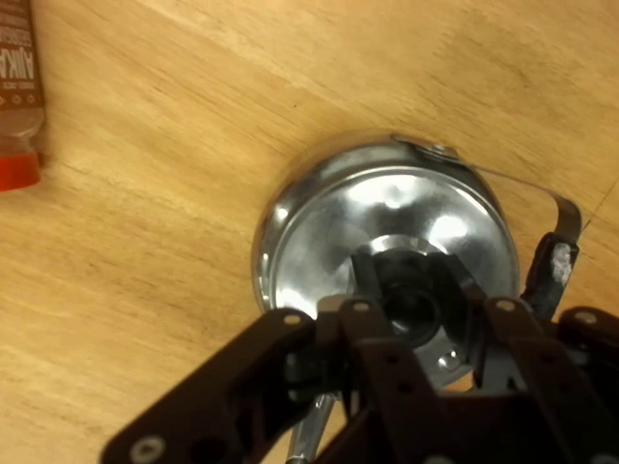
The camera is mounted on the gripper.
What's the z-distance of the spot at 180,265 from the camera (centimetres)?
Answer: 25.6 cm
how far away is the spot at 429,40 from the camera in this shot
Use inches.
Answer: 8.7 in
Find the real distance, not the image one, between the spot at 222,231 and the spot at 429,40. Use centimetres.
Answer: 13.9 cm
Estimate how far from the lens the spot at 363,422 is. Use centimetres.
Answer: 8.7 cm
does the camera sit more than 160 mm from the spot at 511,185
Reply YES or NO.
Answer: YES
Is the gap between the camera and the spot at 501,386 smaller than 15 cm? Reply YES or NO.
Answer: YES
